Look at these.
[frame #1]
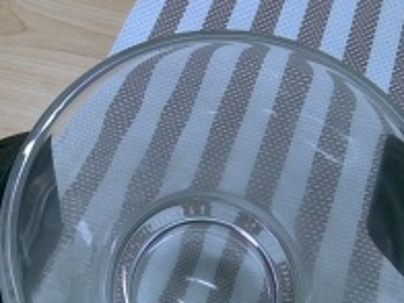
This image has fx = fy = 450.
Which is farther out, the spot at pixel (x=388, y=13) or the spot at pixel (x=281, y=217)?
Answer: spot at pixel (x=388, y=13)
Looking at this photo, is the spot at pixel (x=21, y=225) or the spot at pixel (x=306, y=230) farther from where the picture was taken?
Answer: spot at pixel (x=306, y=230)
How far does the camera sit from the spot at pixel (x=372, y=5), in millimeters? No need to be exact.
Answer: 222
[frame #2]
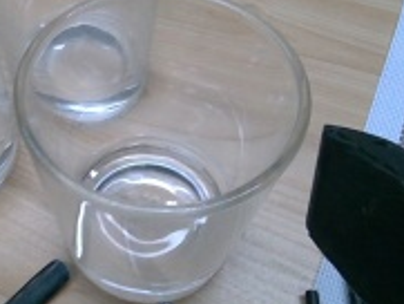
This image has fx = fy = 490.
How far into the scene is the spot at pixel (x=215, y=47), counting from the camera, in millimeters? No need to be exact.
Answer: 150
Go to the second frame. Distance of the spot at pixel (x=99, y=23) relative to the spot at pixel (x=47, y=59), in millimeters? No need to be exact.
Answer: 21
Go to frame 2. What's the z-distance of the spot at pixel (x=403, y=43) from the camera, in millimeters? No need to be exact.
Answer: 261
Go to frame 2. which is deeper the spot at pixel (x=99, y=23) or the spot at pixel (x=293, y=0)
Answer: spot at pixel (x=293, y=0)
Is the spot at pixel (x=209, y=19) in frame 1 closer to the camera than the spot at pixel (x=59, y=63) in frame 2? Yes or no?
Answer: no
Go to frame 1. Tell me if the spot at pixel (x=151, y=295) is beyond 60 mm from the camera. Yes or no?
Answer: yes
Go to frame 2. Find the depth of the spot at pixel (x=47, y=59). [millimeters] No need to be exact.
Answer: 129
